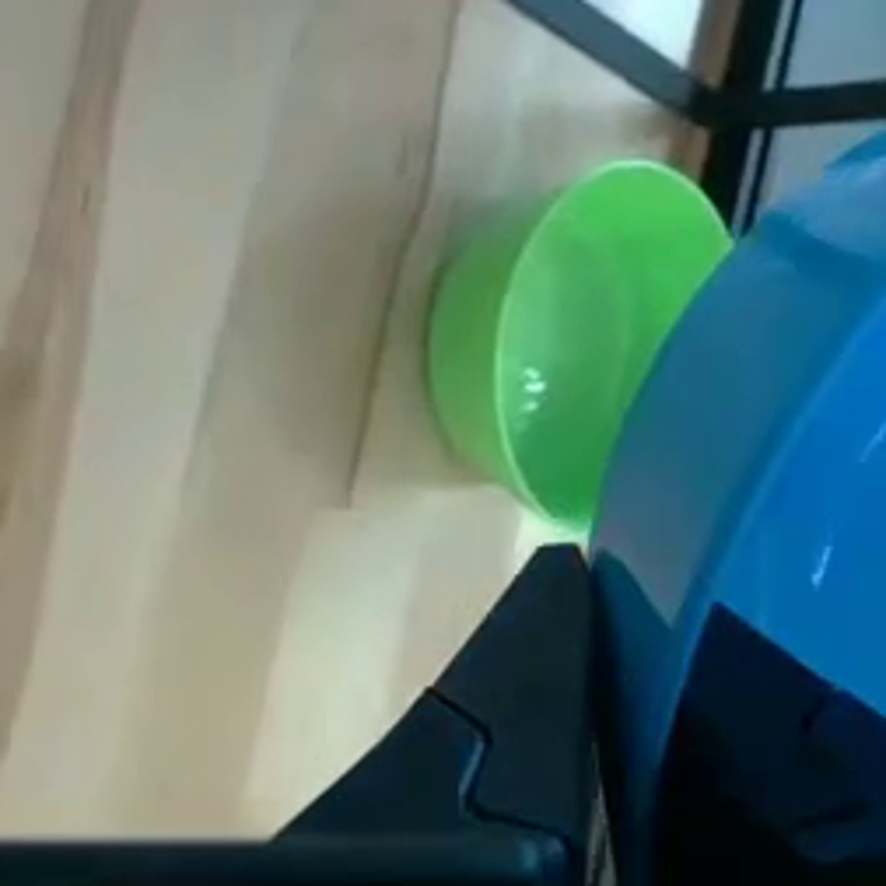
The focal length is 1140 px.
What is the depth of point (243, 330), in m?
0.313
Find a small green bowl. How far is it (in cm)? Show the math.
Pixel: (572, 281)
Endpoints: (481, 468), (636, 162)
Size in the image = √((636 - 481)² + (468 - 162)²) = 343 px
Real size ≈ 10.7 cm
Distance = focal length · real size / size in the image = 1140 · 10.7 / 343 = 35.6 cm
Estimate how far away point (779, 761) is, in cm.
6.7
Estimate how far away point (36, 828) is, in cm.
28.9
